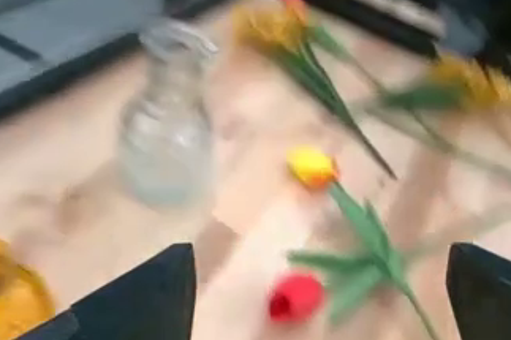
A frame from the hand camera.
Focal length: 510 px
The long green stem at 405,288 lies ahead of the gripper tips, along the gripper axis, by 261 millimeters.
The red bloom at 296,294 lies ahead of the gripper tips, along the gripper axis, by 198 millimeters.
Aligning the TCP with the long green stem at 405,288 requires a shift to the right.
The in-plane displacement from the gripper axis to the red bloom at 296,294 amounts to 3 millimeters right and 132 millimeters down.
